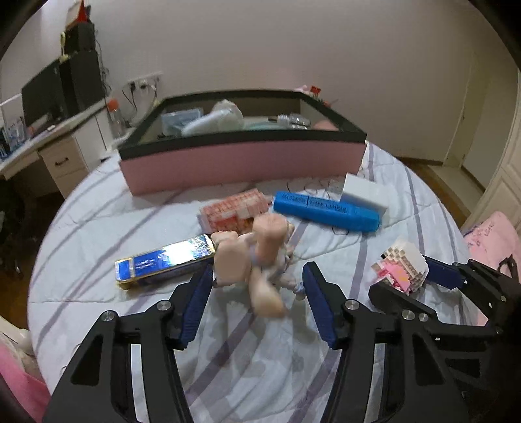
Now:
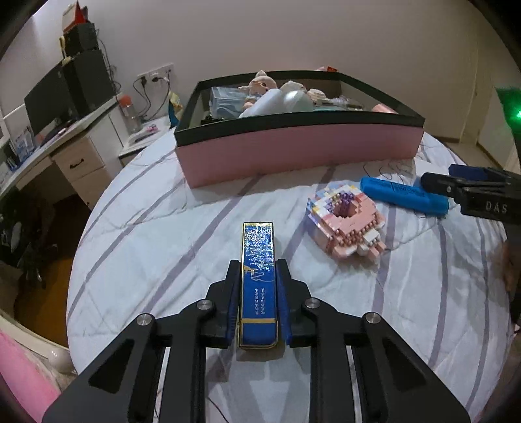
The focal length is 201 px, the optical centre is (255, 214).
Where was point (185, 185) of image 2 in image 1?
[129, 193]
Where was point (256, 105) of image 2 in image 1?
[190, 125]
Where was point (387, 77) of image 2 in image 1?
[372, 99]
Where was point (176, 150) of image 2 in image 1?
[120, 163]
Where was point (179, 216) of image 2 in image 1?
[117, 218]
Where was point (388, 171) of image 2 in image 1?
[314, 187]
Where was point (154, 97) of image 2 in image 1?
[140, 103]
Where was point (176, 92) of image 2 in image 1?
hidden
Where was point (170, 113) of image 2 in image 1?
hidden
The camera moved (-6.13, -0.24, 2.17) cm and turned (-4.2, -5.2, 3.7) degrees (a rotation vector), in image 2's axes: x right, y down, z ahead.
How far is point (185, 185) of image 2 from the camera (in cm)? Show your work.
Match in image 1: (129, 193)
Lens distortion: too large to triangulate
Depth by eye ~ 18.5 cm
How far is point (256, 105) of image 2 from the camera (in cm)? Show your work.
Match in image 1: (190, 125)
Lens distortion: too large to triangulate
Depth by eye ~ 18.2 cm
